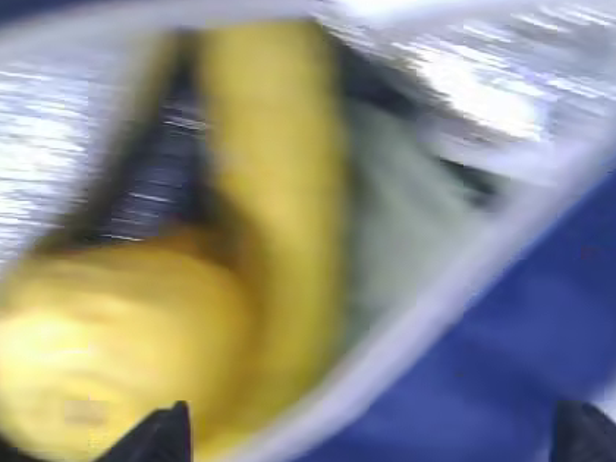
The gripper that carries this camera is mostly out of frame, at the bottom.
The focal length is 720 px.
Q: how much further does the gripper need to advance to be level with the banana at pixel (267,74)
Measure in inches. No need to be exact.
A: Looks like 5 in.
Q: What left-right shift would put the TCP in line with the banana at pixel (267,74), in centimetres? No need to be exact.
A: Something like 3 cm to the left.
